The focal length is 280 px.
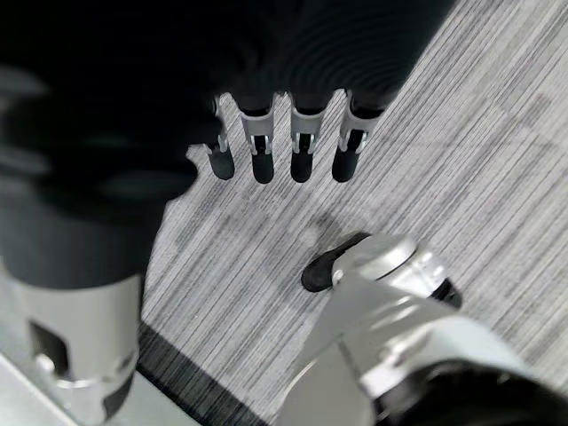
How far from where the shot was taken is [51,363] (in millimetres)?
71

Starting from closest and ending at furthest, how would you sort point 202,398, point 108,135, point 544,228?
1. point 108,135
2. point 544,228
3. point 202,398

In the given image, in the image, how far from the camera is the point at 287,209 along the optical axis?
57.6cm

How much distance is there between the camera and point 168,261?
61.3 centimetres

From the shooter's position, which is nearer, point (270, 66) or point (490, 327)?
point (270, 66)

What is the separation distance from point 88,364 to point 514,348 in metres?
0.714

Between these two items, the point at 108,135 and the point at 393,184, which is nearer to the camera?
the point at 108,135

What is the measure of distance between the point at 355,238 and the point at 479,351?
382 mm

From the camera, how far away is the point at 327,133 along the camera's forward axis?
0.556 metres

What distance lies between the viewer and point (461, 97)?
519mm

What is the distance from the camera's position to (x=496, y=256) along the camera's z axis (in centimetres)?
52.7

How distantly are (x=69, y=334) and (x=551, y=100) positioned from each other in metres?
0.749

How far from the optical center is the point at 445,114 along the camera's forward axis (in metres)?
0.525

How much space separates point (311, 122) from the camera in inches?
6.12

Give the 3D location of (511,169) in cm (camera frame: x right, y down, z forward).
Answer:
(44.2, -10.6, 51.5)

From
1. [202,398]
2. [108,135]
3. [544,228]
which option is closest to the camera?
[108,135]

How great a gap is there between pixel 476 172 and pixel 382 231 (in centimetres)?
19.7

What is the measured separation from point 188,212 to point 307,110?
1.637 ft

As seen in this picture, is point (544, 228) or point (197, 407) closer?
point (544, 228)

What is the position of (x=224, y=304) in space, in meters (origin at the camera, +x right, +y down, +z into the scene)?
(-0.101, 0.169, 0.606)

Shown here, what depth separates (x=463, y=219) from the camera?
53.1 cm

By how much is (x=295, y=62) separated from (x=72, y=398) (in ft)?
0.362

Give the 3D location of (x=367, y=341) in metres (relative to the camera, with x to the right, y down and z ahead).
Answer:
(0.070, 0.083, 0.202)
